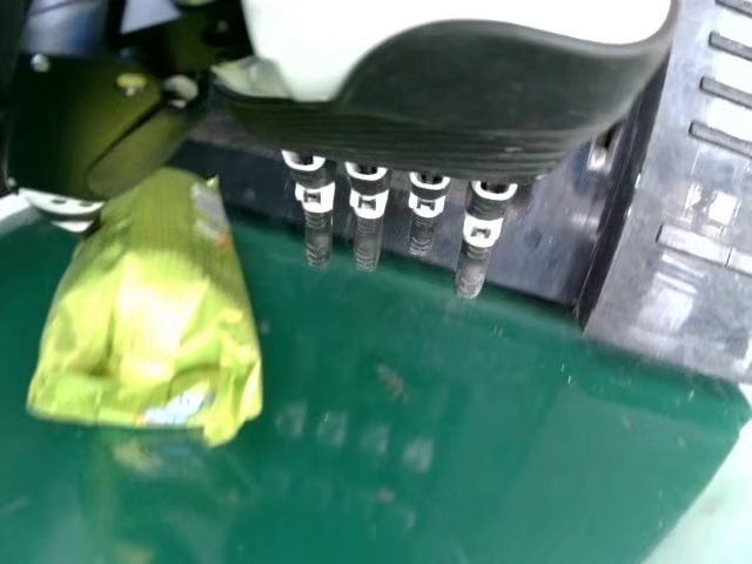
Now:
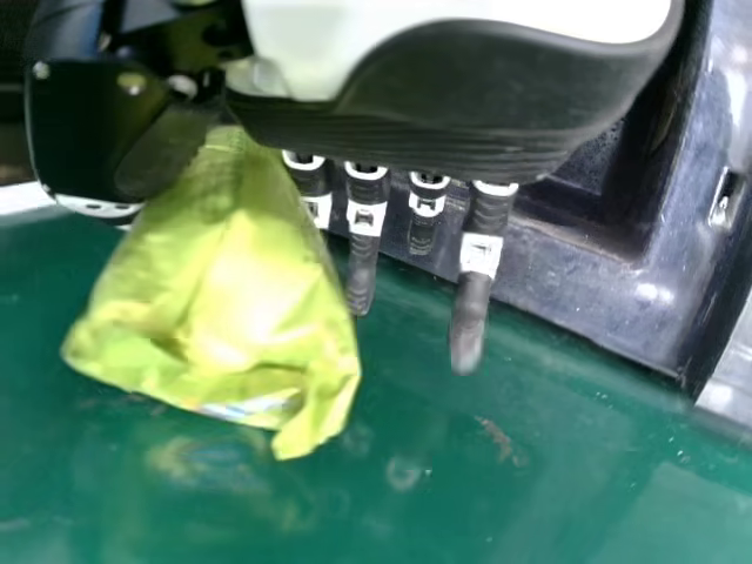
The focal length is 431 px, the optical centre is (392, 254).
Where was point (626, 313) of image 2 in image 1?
[518, 254]
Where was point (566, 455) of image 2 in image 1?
[458, 387]
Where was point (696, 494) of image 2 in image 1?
[582, 413]
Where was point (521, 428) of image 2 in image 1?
[417, 368]
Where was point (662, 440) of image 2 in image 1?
[554, 369]
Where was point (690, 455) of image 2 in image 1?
[580, 379]
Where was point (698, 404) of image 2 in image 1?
[586, 332]
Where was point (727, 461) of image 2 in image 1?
[619, 382]
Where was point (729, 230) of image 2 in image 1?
[608, 173]
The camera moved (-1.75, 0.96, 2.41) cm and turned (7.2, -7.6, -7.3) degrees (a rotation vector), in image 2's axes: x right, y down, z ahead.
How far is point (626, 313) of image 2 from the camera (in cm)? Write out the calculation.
Match in image 1: (518, 254)
Lens distortion: too large to triangulate
Depth by eye ≈ 17.9 cm
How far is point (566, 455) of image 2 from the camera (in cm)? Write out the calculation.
Match in image 1: (458, 387)
Lens distortion: too large to triangulate
Depth by eye ≈ 11.7 cm
